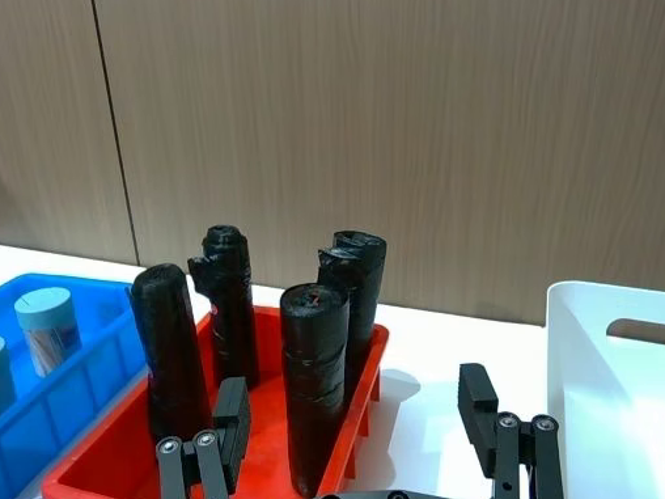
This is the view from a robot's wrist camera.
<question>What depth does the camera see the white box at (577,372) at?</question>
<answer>48.1 centimetres.</answer>
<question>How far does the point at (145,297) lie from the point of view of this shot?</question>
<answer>36.3 centimetres.</answer>
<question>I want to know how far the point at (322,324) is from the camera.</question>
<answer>32.8 centimetres.</answer>
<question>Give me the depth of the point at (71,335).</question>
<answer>52.2 centimetres.</answer>
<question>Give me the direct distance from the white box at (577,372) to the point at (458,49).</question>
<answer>33.8 centimetres.</answer>
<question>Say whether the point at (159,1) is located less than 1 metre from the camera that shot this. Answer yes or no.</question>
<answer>Yes.</answer>
